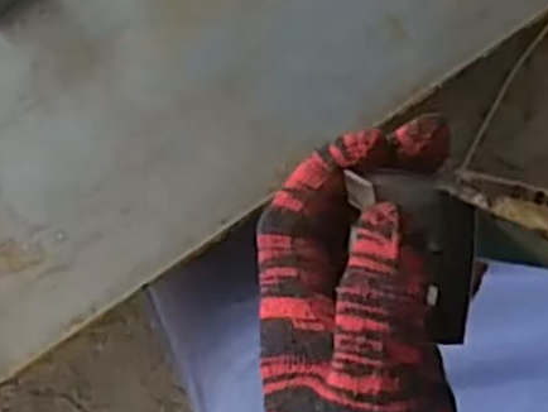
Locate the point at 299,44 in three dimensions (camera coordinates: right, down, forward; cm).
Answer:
(1.4, -8.5, 47.5)

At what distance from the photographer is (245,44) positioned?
0.48 meters

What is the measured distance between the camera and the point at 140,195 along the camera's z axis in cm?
48.3

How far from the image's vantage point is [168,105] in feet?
1.58

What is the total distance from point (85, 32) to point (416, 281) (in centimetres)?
27.1

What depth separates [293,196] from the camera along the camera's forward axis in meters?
0.32

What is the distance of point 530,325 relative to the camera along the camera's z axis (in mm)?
469

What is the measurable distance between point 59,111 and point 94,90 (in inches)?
0.84

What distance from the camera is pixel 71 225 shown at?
0.48 m

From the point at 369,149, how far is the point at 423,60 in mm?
179

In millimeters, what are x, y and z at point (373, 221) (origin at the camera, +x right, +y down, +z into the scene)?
(30, 5, 284)

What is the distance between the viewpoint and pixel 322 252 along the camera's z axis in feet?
1.02

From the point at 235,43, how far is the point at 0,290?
18.0cm

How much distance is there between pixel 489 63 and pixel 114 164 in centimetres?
83.6

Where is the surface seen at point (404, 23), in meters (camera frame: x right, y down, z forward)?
(0.068, -0.096, 0.474)

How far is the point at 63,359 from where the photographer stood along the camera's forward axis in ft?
4.09

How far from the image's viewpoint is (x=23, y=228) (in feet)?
1.59

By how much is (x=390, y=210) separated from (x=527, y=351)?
0.21 metres
